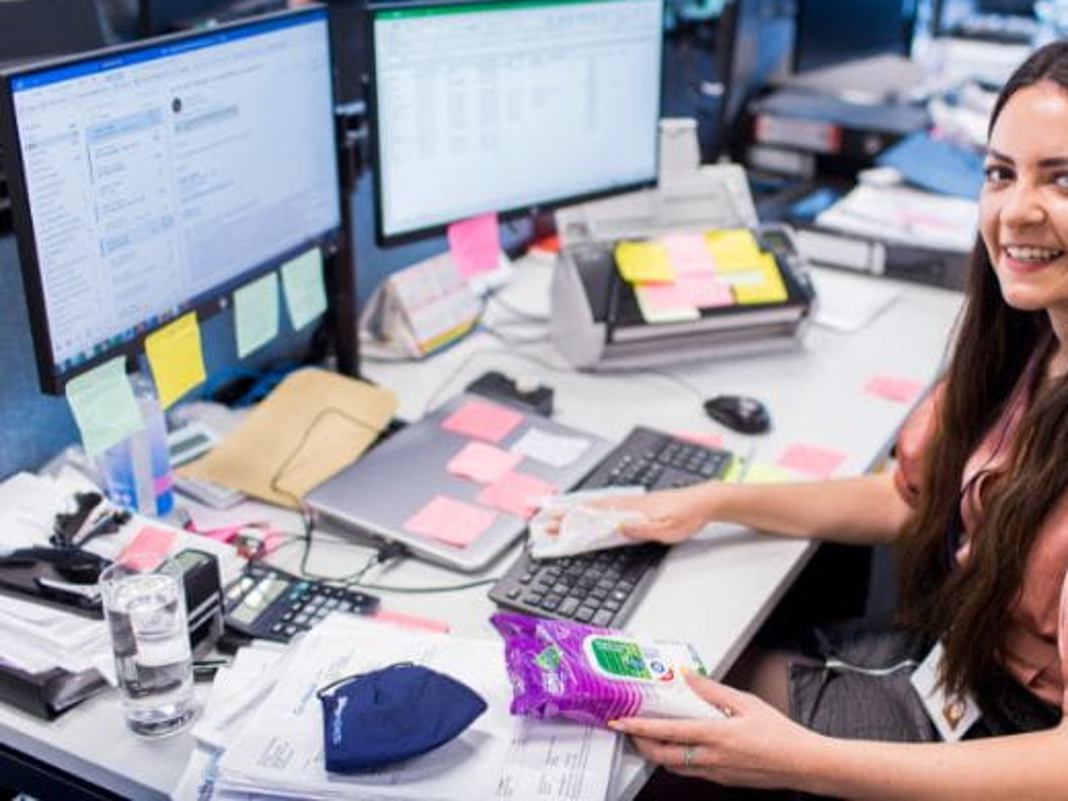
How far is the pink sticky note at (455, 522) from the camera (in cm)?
136.1
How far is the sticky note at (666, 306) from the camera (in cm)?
180.1
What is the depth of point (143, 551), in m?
1.25
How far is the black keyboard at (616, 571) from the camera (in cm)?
128.3
